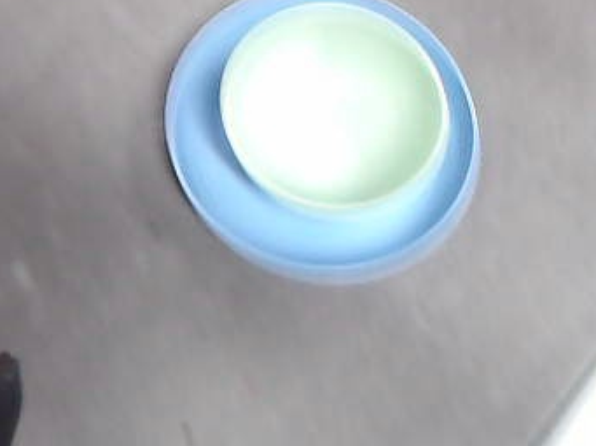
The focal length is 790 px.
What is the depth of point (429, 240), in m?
0.513
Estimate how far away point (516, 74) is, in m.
0.569
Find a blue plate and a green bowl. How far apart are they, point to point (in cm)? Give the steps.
Blue plate: at (364, 245), depth ≈ 49.9 cm
Green bowl: at (332, 102), depth ≈ 53.6 cm
Offset across the image ≈ 9.6 cm
Depth offset = 53.6 − 49.9 = 3.7 cm
Distance = √(offset across the image² + depth offset²) = √(9.6² + 3.7²) = 10.3 cm
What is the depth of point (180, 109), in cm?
50.8
